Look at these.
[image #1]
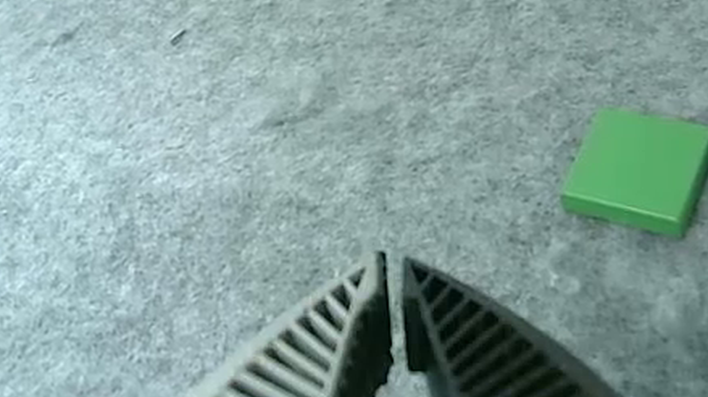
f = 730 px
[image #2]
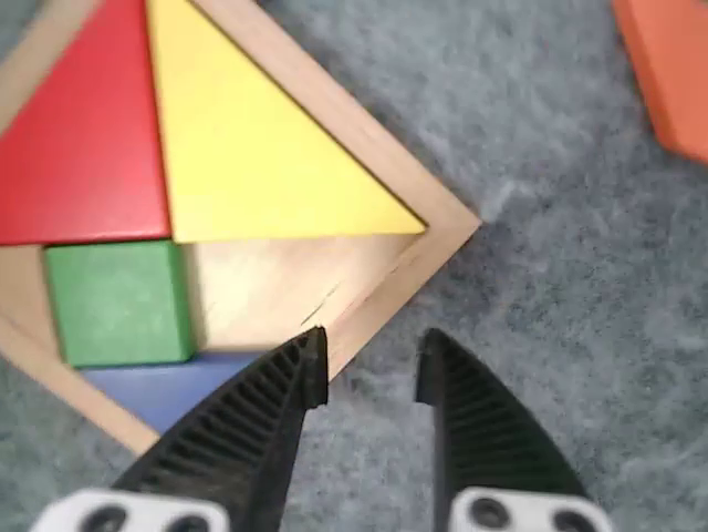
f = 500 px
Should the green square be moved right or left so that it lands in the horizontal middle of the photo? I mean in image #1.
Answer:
left
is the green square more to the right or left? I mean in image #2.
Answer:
left
